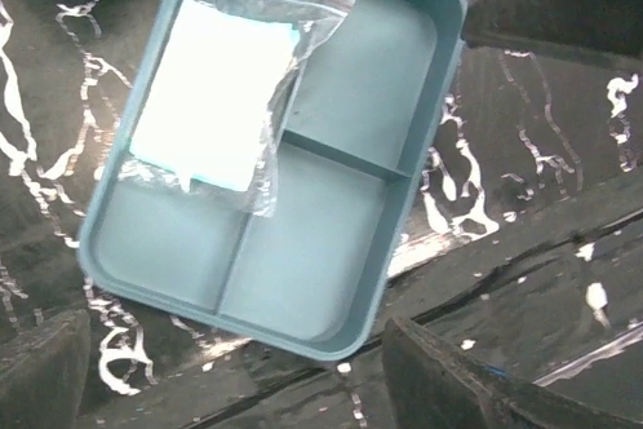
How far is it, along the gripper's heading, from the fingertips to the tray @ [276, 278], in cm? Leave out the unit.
11.2

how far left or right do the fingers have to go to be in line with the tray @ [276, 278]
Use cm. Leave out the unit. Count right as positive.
2.2

